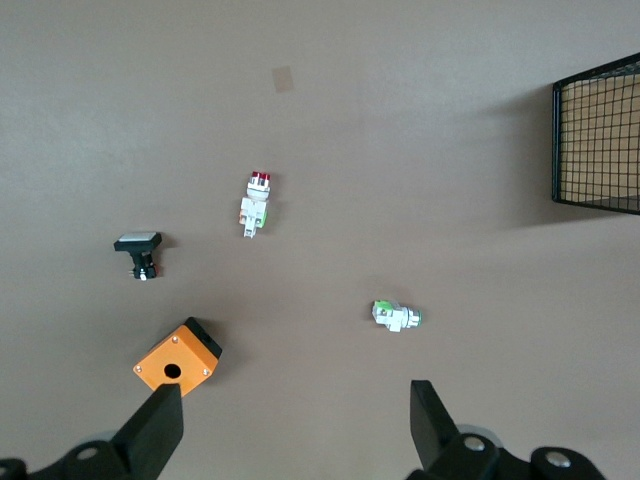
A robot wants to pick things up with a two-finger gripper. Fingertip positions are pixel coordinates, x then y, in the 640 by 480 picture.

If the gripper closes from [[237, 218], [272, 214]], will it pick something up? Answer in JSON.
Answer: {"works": true}

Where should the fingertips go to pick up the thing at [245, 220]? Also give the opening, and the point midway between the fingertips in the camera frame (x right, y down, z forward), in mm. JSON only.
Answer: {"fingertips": [[237, 199], [275, 207]], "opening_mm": 51, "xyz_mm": [-87, -54, 510]}

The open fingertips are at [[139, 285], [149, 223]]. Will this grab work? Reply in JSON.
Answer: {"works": true}

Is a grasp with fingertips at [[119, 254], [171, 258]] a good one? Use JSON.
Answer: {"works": true}

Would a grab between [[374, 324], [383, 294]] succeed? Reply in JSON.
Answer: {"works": true}

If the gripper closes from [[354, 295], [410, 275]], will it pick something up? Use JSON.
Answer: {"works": false, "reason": "misses"}

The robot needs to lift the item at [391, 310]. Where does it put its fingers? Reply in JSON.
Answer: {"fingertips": [[365, 308], [425, 315]]}

